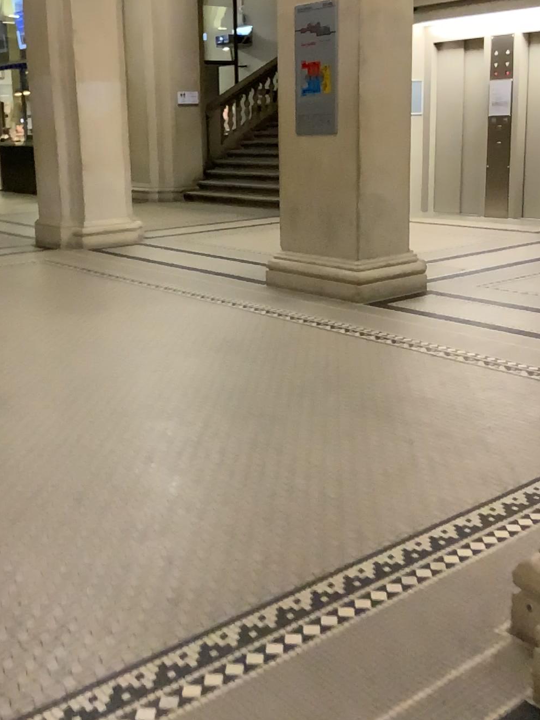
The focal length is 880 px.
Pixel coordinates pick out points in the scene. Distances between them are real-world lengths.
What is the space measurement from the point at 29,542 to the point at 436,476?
4.66ft

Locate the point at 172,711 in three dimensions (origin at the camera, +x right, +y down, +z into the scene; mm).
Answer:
(-214, 769, 1988)

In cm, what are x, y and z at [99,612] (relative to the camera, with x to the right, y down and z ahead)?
(-45, 66, 235)

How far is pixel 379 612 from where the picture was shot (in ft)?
7.74

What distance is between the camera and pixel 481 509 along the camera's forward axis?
9.62 feet

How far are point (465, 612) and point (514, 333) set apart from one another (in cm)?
294

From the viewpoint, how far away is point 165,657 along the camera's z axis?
7.11 feet

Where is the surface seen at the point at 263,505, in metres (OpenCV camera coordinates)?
(-0.02, 0.48, 2.98)

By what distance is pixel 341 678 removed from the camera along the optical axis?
6.88 feet

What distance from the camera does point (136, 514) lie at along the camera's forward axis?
2.92 metres

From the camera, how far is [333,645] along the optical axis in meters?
2.22

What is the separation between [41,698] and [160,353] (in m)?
2.93

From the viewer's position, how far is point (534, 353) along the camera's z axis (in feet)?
15.3

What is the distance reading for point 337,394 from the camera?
4.11 m

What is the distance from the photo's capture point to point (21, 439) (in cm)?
358
